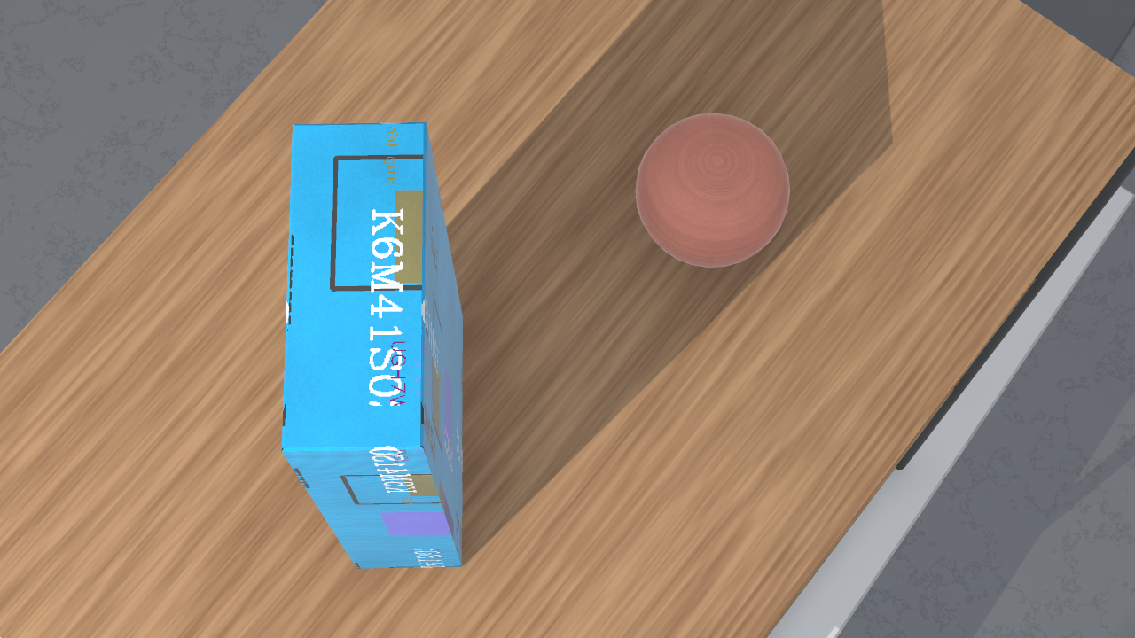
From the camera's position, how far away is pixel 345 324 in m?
0.50

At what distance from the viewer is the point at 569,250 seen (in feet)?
2.29

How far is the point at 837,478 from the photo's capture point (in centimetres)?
66.9

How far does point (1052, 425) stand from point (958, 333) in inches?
60.15

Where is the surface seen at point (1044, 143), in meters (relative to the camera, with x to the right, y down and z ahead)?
(0.186, -0.068, 0.710)

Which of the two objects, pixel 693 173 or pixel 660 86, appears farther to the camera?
pixel 660 86

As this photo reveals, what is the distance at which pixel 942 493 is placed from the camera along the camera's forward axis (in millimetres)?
2125

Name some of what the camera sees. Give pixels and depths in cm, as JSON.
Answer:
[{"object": "box", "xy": [374, 344], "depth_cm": 49.6}]

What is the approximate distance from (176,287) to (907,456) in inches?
27.50

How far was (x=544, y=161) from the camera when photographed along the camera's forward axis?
0.71 m

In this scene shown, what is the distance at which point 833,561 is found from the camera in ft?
4.21

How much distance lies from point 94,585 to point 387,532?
13.0cm

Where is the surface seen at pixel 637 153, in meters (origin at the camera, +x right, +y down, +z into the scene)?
(0.027, -0.064, 0.709)

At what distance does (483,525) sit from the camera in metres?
0.66

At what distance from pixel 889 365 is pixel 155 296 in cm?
27.8

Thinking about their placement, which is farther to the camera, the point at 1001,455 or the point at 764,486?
the point at 1001,455

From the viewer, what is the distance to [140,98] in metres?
2.28
